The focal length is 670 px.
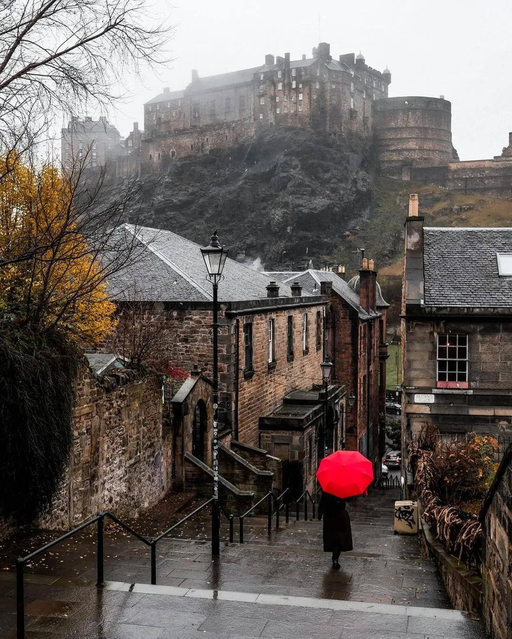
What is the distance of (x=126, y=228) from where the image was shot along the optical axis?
2104 cm

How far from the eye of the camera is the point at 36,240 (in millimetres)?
8897

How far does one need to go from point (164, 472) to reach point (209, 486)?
1.15 meters

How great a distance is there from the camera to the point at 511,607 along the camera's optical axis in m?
4.82

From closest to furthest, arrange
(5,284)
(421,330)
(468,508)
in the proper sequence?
(468,508), (5,284), (421,330)

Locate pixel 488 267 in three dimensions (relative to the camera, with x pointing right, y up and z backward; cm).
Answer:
(704, 159, -2030)

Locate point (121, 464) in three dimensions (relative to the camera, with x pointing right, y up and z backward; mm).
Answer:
(-2504, -2711, -12456)

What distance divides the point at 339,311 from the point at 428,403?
1472 cm

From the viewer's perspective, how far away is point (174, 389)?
1717 cm

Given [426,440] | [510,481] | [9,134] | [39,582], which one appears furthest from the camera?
[426,440]

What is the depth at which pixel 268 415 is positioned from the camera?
21.8 m

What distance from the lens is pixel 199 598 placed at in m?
6.51

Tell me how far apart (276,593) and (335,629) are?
1622 millimetres

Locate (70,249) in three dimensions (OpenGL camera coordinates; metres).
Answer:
(-2.81, 1.06, -10.08)

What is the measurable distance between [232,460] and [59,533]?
8178 millimetres

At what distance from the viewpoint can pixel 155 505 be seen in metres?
14.2

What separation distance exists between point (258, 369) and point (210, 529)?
922 cm

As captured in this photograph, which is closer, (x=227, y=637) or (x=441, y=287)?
(x=227, y=637)

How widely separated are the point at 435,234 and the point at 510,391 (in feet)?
19.0

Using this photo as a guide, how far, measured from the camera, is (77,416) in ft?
34.3

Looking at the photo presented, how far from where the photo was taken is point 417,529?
13.2m

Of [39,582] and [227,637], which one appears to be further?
[39,582]

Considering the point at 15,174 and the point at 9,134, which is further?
the point at 15,174
